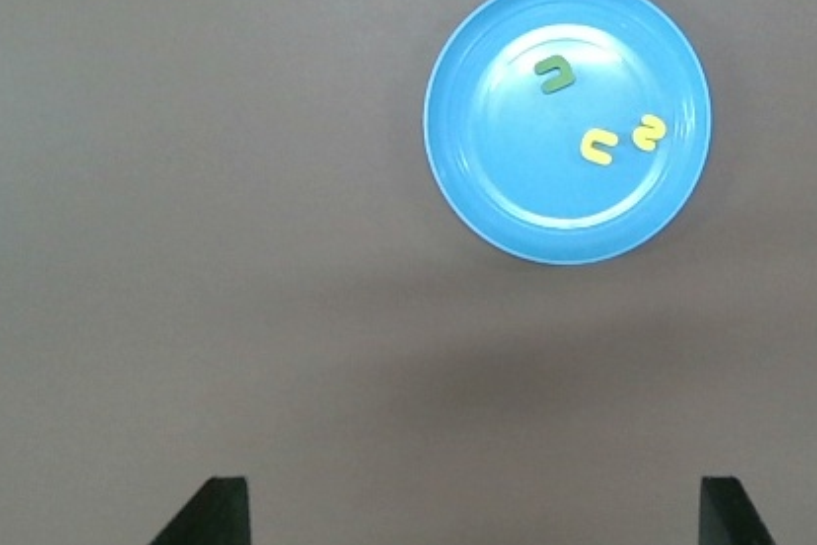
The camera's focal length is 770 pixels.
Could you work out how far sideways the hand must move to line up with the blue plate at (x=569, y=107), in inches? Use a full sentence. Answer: Seen from the wrist camera, the blue plate at (x=569, y=107) is offset from the fingertips by 1.6 in to the right.
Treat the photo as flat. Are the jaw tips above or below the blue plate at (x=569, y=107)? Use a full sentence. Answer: The jaw tips appear below the blue plate at (x=569, y=107) in the photo.
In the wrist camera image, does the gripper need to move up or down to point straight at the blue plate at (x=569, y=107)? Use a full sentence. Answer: To point straight at the blue plate at (x=569, y=107), the robot's hand shifts in its camera picture up.
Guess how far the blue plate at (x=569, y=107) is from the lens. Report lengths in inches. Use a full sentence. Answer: The z-distance from the camera to the blue plate at (x=569, y=107) is 21.3 in.
